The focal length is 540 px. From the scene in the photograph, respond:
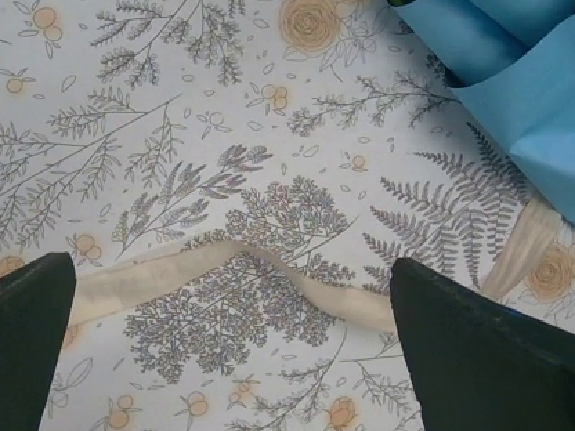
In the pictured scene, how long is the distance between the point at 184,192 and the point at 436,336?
0.223 metres

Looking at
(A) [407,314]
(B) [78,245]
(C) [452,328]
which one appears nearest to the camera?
(C) [452,328]

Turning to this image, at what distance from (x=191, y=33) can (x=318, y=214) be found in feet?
0.441

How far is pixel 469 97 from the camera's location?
318 mm

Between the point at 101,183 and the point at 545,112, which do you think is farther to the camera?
the point at 545,112

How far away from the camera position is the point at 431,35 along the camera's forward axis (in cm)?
32.1

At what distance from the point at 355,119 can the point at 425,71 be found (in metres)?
0.058

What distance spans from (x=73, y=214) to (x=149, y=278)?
57 millimetres

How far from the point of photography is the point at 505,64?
1.007 feet

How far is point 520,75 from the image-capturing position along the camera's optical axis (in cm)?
30.1

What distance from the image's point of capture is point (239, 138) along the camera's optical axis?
0.327m

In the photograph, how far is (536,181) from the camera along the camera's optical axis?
1.190 ft

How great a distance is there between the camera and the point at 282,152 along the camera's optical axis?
0.335 meters

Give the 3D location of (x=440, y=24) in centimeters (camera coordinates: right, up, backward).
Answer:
(8.6, 10.9, -31.4)

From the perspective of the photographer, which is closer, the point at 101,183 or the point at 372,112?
the point at 101,183

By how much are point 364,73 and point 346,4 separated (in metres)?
0.045

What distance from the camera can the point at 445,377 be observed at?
115 millimetres

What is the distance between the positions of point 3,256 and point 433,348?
25.6cm

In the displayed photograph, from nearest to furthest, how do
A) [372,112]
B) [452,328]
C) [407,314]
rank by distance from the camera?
[452,328]
[407,314]
[372,112]

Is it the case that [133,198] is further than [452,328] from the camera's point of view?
Yes

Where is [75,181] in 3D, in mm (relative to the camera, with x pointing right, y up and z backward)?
(-122, 19, -301)

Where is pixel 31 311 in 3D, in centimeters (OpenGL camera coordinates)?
(-5.6, -2.1, -11.5)

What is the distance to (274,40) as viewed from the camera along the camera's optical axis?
13.01 inches
